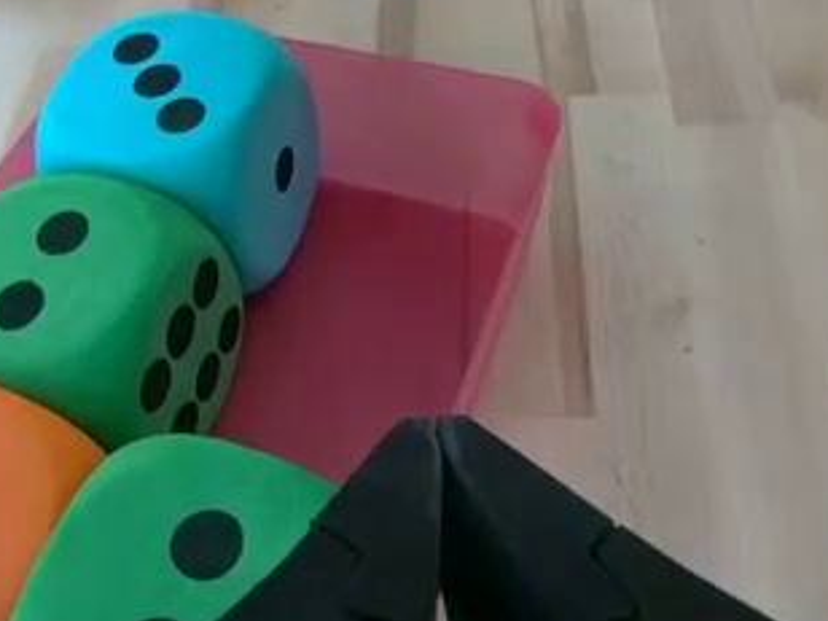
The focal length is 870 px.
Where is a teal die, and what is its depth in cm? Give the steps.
Position in the image: (178, 114)
Edges: (77, 58), (313, 192)
Size in the image = √((313 − 77)² + (192 − 58)²) = 271 px
True size ≈ 9.9 cm
Depth = focal length × true size / size in the image = 870 × 9.9 / 271 = 31.8 cm
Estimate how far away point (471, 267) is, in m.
0.340
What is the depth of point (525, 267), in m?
0.338
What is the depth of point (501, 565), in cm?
7.4
